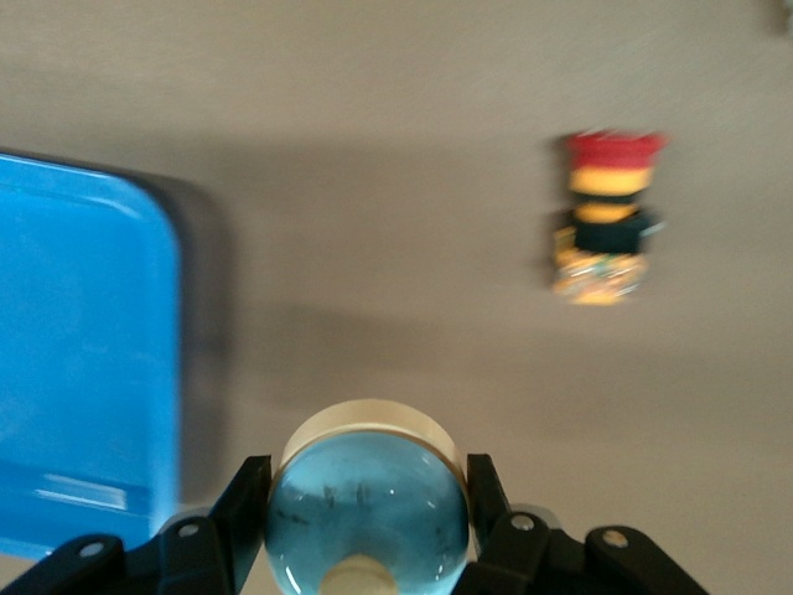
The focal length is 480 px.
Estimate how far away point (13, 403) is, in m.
0.31
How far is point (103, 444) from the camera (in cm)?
31.2
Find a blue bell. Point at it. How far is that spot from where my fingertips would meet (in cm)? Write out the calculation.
Where the fingertips would meet: pixel (367, 474), depth: about 16.4 cm
Blue bell: pixel (367, 516), depth: about 12.0 cm
Forward = object depth - fingertip depth = 12.0 - 16.4 = -4.4 cm
Right of the fingertips: about 0.3 cm
Down from the fingertips: about -0.5 cm
Total distance = sqrt(forward^2 + right^2 + down^2) = sqrt((-4.4)^2 + 0.3^2 + (-0.5)^2) = 4.4 cm
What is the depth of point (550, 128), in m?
0.23
